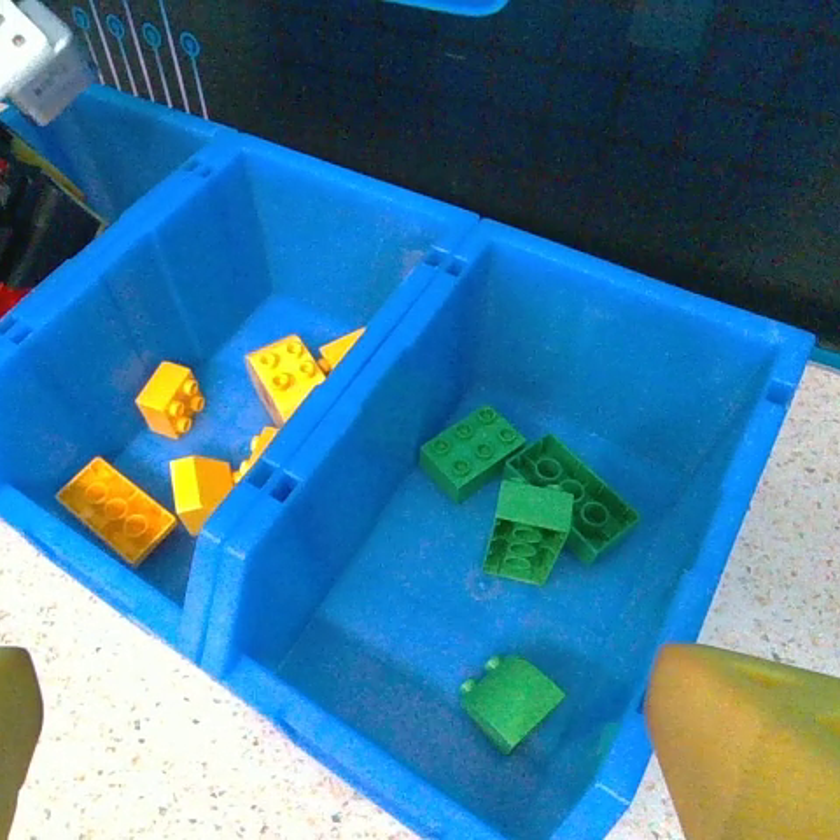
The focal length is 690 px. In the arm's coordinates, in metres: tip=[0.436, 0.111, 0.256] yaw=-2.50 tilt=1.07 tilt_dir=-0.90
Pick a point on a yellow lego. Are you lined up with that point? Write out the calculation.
Yellow lego: pixel (125, 517)
Where the gripper would land if it went straight down: (377, 832)
Error right in the picture ≈ -0.126 m
Error up in the picture ≈ 0.143 m
Picture right, in the arm's axes = (cos(yaw), sin(yaw)) = (cos(-2.50), sin(-2.50)) = (-0.801, -0.598)
Picture up, in the arm's axes = (-sin(yaw), cos(yaw)) = (0.598, -0.801)
Move = error right · picture right + error up · picture up = -0.126 · (-0.801, -0.598) + 0.143 · (0.598, -0.801) = (0.186, -0.039) m
Goal = tip + move = (0.436, 0.111) + (0.186, -0.039) = (0.622, 0.072) m
Length of the move = √(0.186² + (-0.039)²) = 0.190 m
Lined up (within 0.02 m)? 0.190 ≥ 0.02, so no
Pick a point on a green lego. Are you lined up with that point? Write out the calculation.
Green lego: pixel (459, 459)
Where the gripper would land if it went straight down: (377, 832)
Error right in the picture ≈ 0.050 m
Error up in the picture ≈ 0.167 m
Picture right, in the arm's axes = (cos(yaw), sin(yaw)) = (cos(-2.50), sin(-2.50)) = (-0.801, -0.598)
Picture up, in the arm's axes = (-sin(yaw), cos(yaw)) = (0.598, -0.801)
Move = error right · picture right + error up · picture up = 0.050 · (-0.801, -0.598) + 0.167 · (0.598, -0.801) = (0.060, -0.164) m
Goal = tip + move = (0.436, 0.111) + (0.060, -0.164) = (0.496, -0.053) m
Length of the move = √(0.060² + (-0.164)²) = 0.175 m
Lined up (within 0.02 m)? 0.175 ≥ 0.02, so no
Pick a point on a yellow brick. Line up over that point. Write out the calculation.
Yellow brick: pixel (284, 371)
Where the gripper would land if it went straight down: (377, 832)
Error right in the picture ≈ -0.042 m
Error up in the picture ≈ 0.220 m
Picture right, in the arm's axes = (cos(yaw), sin(yaw)) = (cos(-2.50), sin(-2.50)) = (-0.801, -0.598)
Picture up, in the arm's axes = (-sin(yaw), cos(yaw)) = (0.598, -0.801)
Move = error right · picture right + error up · picture up = -0.042 · (-0.801, -0.598) + 0.220 · (0.598, -0.801) = (0.165, -0.151) m
Goal = tip + move = (0.436, 0.111) + (0.165, -0.151) = (0.601, -0.040) m
Length of the move = √(0.165² + (-0.151)²) = 0.224 m
Lined up to begin with (within 0.02 m)? 0.224 ≥ 0.02, so no
